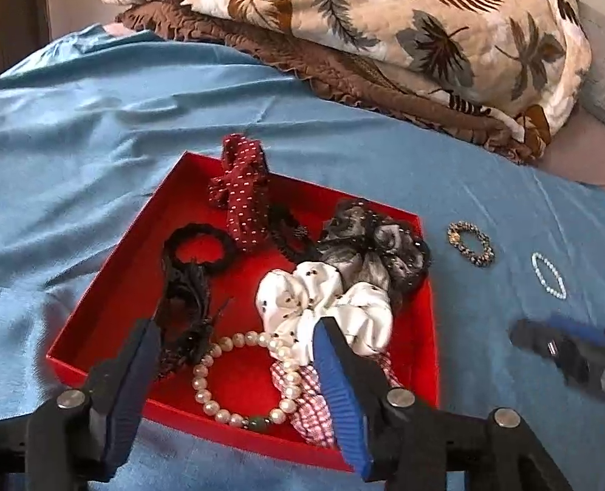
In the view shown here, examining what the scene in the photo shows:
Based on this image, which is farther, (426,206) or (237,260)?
(426,206)

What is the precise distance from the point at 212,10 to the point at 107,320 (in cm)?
56.0

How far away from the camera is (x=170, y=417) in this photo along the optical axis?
0.586ft

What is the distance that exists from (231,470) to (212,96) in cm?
46.8

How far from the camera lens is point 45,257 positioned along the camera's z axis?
24.9 centimetres

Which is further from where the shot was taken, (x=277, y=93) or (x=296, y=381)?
(x=277, y=93)

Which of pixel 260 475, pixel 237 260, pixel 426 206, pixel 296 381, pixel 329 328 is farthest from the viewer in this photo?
pixel 426 206

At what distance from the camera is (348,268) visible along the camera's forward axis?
11.28 inches

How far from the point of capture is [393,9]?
0.500 metres

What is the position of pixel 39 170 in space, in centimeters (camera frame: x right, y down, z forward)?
(-28.2, -8.1, 32.7)

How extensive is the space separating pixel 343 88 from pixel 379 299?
45.9 centimetres

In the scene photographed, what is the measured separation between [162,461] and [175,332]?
78mm

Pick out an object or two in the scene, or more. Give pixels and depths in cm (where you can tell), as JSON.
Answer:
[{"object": "red tray", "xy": [119, 290], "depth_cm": 24.4}, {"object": "folded leaf-print blanket", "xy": [362, 5], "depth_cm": 51.5}, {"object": "pearl bracelet", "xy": [234, 417]}, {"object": "white scrunchie", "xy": [325, 308]}]

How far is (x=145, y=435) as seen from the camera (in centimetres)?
18.1

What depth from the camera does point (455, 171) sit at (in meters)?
0.510

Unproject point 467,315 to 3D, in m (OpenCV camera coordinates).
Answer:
(0.158, 0.066, 0.326)

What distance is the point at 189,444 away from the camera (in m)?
0.187

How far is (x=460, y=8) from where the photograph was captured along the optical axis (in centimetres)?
48.9
